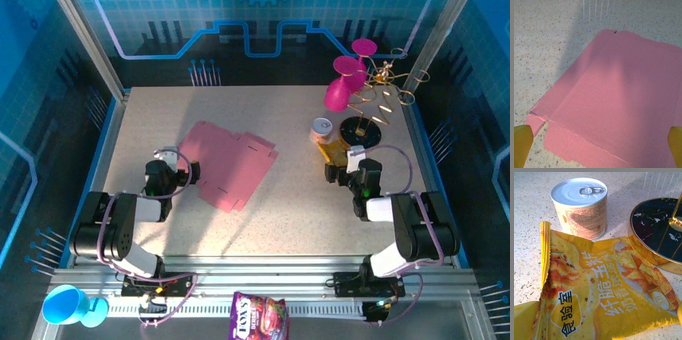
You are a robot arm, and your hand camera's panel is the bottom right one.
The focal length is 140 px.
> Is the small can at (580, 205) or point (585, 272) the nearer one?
point (585, 272)
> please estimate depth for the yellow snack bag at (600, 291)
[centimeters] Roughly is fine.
approximately 13 centimeters
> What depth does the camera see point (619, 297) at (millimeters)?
approximately 128 millimeters
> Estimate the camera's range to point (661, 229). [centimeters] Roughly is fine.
approximately 19 centimeters
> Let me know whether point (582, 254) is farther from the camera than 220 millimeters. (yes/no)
no
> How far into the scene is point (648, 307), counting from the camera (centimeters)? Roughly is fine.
approximately 13 centimeters
